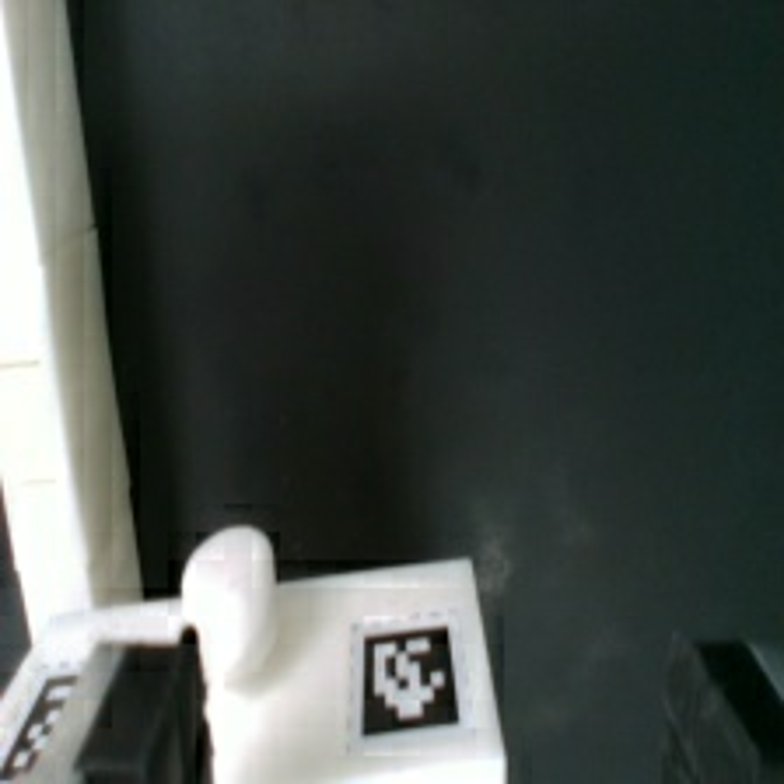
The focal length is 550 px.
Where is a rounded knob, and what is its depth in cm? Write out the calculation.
Location: (232, 596)
Edge pixels: (183, 612), (274, 612)
Size in the image = 274 - 183 = 91 px
True size ~ 1.9 cm
Distance from the camera = focal length * true size / size in the image = 550 * 1.9 / 91 = 11.5 cm
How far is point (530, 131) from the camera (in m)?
0.173
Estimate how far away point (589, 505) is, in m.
0.198
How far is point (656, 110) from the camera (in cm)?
17.3
